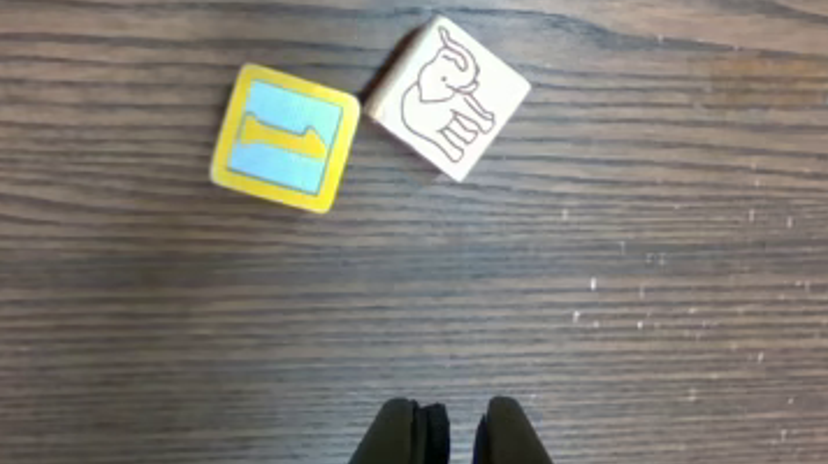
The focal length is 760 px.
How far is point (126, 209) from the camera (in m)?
0.203
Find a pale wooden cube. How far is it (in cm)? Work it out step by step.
Location: (448, 93)
Endpoints: (399, 61), (498, 134)
Apparent size = √((498 − 399)² + (134 − 61)²) = 123 px
Physical size ≈ 3.0 cm
Distance from the camera = focal length × physical size / apparent size = 760 × 3.0 / 123 = 18.5 cm
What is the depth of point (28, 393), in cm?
20.3
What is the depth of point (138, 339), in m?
0.206
